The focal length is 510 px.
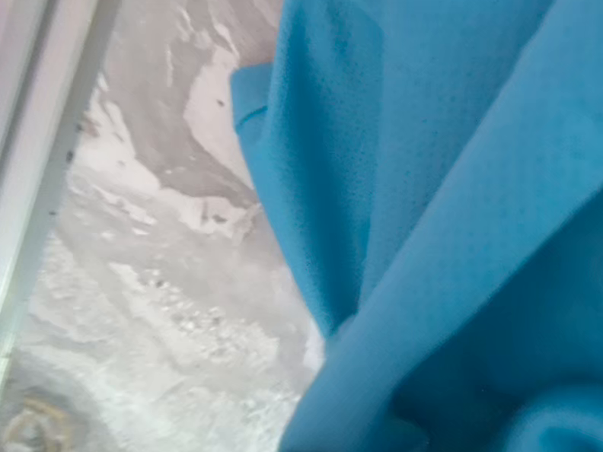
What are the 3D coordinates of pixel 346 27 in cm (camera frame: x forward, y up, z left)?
(10.4, 3.8, -1.0)

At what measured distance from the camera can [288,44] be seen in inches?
4.35

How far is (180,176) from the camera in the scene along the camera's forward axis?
0.455ft

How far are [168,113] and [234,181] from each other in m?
0.023

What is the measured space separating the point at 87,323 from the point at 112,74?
6.2 centimetres

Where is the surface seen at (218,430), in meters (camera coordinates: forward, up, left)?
(0.148, -0.051, 0.020)

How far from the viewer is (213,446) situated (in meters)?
0.149

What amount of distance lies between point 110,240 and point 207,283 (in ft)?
0.090

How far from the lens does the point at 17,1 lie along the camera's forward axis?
19.8 cm

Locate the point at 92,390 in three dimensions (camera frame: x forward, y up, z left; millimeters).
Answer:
(156, -41, 54)

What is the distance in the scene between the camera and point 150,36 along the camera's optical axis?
135mm

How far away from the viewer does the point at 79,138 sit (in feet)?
0.475

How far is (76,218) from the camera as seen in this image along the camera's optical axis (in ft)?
0.488

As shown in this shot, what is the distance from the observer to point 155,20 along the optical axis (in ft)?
0.438

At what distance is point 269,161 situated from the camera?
11.8 cm
